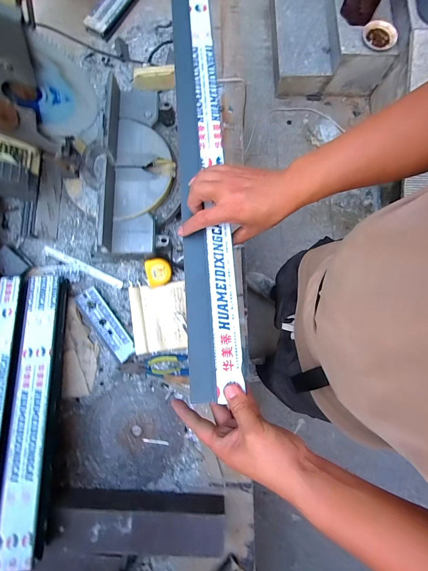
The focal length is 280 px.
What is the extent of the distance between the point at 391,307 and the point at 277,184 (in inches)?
8.67

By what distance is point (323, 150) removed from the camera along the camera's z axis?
0.38m

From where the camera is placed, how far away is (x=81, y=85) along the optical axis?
49.9cm

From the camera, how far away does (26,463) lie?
0.57 m

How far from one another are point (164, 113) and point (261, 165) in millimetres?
959

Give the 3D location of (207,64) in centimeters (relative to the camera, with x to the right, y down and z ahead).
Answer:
(-1.3, -40.7, 50.6)

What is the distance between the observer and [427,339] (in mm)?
228

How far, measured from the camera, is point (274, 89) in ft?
5.55

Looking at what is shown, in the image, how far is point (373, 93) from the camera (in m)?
1.63

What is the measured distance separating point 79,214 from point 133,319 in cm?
33.2

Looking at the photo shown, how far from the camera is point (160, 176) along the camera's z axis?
2.410 feet

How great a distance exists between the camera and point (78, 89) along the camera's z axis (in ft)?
1.66

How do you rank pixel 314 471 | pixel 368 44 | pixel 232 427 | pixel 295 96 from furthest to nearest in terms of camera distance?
pixel 295 96 → pixel 368 44 → pixel 232 427 → pixel 314 471

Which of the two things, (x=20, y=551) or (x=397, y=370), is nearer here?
(x=397, y=370)

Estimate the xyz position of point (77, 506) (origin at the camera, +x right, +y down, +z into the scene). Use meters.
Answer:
(-0.296, 0.479, 0.596)

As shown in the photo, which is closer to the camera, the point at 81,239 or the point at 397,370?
the point at 397,370

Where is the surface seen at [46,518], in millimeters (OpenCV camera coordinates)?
(-344, 477, 565)

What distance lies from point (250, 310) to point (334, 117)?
4.143ft

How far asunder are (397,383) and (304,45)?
6.566 feet

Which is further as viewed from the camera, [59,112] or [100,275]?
[100,275]

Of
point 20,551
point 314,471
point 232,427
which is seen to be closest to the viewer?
point 314,471

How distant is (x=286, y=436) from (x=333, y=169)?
347 millimetres

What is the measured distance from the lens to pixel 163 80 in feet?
2.73
